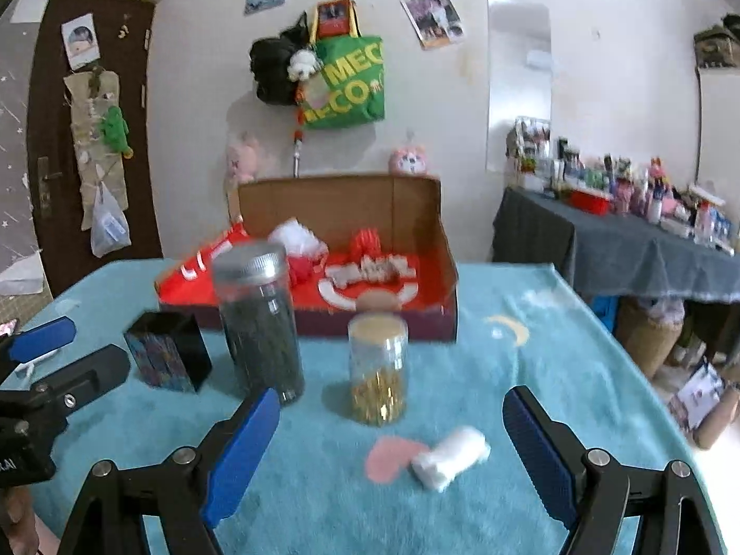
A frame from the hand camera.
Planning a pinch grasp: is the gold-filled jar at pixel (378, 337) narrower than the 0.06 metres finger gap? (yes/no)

Yes.

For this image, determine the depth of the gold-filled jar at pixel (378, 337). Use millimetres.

Approx. 207 millimetres.

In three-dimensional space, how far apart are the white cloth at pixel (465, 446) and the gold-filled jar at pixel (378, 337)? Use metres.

Approx. 0.092 metres.

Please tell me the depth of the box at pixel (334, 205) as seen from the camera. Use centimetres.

Approx. 52.2 centimetres.

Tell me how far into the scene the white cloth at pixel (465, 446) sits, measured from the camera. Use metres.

Approx. 0.192 metres.

